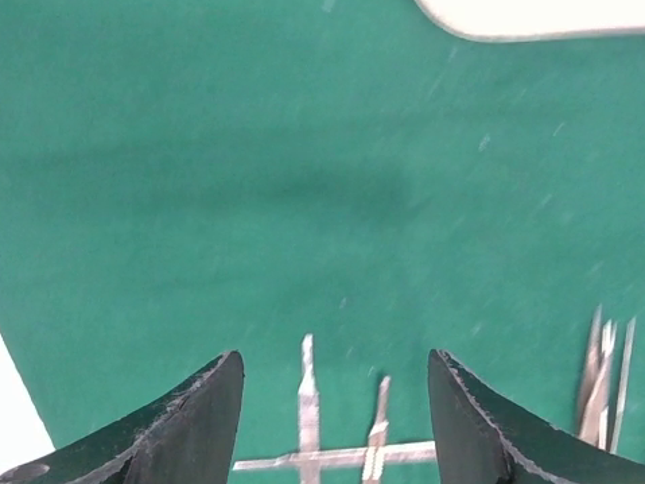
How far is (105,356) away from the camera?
24.9cm

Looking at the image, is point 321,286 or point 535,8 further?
point 321,286

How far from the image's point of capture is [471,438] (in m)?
0.09

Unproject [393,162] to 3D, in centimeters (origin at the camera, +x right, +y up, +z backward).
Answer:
(2.9, 3.2, -21.5)

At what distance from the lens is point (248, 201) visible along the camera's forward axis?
0.727 feet

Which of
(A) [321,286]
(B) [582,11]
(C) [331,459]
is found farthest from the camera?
(C) [331,459]

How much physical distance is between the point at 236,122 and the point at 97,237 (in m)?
0.08

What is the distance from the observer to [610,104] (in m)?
0.21

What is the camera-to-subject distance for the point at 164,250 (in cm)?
23.0

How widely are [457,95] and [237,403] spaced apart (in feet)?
0.47

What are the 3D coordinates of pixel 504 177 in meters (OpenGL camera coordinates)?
(0.077, 0.027, -0.217)

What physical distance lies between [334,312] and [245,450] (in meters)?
0.10

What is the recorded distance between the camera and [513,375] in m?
0.26

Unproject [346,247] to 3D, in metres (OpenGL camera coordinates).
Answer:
(0.011, -0.003, -0.229)

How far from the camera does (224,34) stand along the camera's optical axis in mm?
199

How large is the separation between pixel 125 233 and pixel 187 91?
0.215 ft

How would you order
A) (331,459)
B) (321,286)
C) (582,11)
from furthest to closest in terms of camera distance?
(331,459), (321,286), (582,11)

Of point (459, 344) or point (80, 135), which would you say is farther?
point (459, 344)

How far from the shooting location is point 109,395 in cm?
25.7

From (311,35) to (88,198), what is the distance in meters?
0.11

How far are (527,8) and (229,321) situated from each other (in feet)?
0.58

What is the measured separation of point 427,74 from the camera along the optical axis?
0.666 ft

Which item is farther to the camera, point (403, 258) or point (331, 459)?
point (331, 459)
